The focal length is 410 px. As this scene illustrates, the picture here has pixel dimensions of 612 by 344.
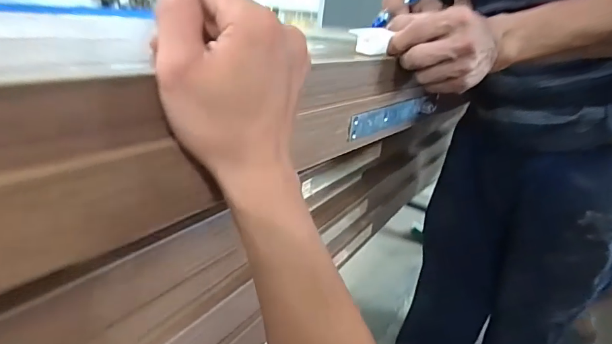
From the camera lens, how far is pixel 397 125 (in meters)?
0.49

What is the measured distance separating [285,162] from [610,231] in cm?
57.5

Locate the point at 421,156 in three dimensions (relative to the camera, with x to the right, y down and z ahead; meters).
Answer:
(0.271, -0.036, 0.962)

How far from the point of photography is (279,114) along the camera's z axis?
0.778ft

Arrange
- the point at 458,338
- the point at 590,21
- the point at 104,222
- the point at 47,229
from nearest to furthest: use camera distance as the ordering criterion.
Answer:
1. the point at 47,229
2. the point at 104,222
3. the point at 590,21
4. the point at 458,338

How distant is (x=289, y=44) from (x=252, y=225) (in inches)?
4.11

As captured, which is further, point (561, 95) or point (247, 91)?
point (561, 95)

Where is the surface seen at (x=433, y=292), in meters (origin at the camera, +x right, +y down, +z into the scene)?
(0.252, 0.237, 0.797)

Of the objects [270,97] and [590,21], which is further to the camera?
[590,21]

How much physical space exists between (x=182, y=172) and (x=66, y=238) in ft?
0.23

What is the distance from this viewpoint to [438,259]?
78.6 cm

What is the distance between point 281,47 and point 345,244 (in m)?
0.48

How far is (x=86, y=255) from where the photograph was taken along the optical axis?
0.676 feet

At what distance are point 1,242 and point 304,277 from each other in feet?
0.48

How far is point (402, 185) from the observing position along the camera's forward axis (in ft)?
2.96

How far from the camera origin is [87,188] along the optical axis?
0.663 ft

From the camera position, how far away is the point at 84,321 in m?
0.31

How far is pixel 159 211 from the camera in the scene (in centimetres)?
24.1

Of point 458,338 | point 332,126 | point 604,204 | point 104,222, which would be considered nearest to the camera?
point 104,222

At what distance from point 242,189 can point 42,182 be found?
0.09 metres

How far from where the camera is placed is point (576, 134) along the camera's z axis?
55.7cm

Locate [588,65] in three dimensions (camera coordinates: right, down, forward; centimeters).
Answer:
(37.7, -14.2, 54.4)

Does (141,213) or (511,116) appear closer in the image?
(141,213)
